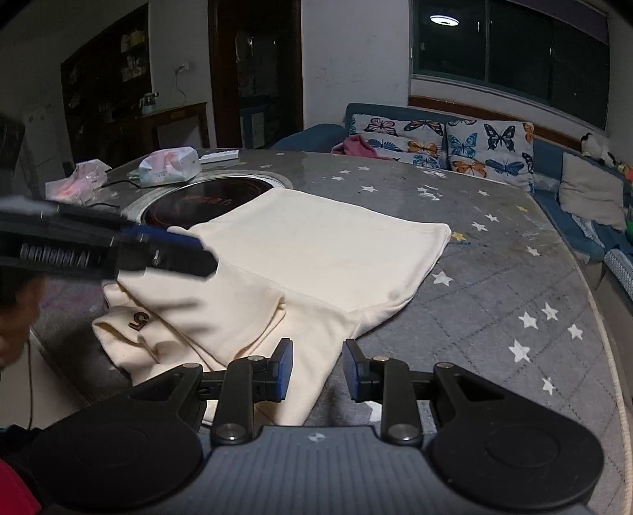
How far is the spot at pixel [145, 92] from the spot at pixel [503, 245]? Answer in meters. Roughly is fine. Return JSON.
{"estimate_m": 3.6}

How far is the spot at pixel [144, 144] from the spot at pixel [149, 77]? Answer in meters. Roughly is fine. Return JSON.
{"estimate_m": 1.3}

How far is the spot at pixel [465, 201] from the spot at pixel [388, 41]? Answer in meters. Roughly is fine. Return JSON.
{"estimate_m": 1.9}

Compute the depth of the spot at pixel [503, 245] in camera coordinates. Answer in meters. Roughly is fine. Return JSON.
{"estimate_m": 0.3}

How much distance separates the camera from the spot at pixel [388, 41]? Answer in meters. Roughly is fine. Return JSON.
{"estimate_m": 1.5}

